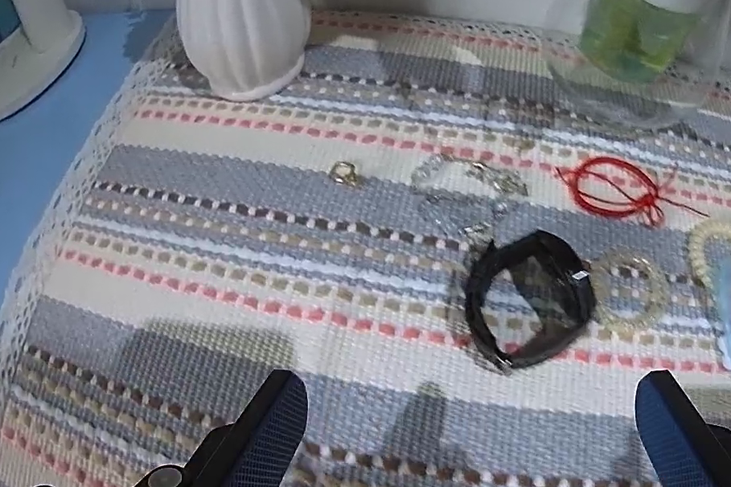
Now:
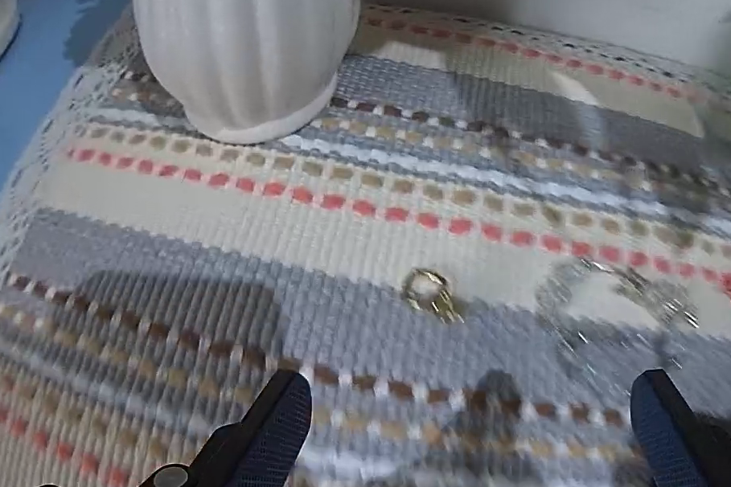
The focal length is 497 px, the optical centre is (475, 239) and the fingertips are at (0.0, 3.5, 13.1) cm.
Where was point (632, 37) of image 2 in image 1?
[517, 16]
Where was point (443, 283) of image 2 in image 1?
[353, 169]
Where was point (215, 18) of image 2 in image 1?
[223, 31]
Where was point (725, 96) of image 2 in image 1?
[572, 48]
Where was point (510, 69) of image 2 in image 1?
[421, 46]
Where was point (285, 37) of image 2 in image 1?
[263, 37]
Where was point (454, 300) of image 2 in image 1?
[358, 176]
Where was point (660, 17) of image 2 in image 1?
out of view
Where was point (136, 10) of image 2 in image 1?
[178, 26]
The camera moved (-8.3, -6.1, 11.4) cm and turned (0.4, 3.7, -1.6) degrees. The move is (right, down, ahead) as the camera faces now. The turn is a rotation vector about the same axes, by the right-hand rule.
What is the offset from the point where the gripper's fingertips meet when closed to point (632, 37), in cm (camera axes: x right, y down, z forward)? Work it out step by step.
In image 1: (517, 16)
Lens distortion: too large to triangulate
Depth by eye ≈ 28.2 cm
Right of the camera ≈ 9.8 cm
Down from the camera ≈ -12.7 cm
From the fingertips = (right, down, depth) − fingertips = (9.8, -12.7, 28.2) − (0.0, 3.5, 13.1) = (9.8, -16.2, 15.1) cm
Would the fingertips close on that exact spot? no
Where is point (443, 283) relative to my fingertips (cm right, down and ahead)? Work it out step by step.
In image 1: (353, 169)
Lens distortion: small
With the camera's turn undone = (353, 169) rotated by (-0.4, -3.7, 1.6) degrees = (321, 167)
Shift in x = 321 − 443 = -122 px
Pixels from centre = 321 − 475 = -154 px
Depth = (focal length × move right − pixels from centre × move ahead) / shift = (497 × (-8.3) − (-154) × 11.4) / (-122) = (-4125.1 − (-1755.6)) / (-122) = -2369.5 / (-122) = 19.4 cm
Right of the camera = (x − centre x) × depth / focal length = (443 − 475) × 19.4 / 497 = -1.2 cm
Down from the camera = (y − centre y) × depth / focal length = (283 − 239) × 19.4 / 497 = 1.7 cm
From the fingertips = (right, down, depth) − fingertips = (-1.2, 1.7, 19.4) − (0.0, 3.5, 13.1) = (-1.2, -1.8, 6.3) cm
Would the fingertips close on that exact spot? no
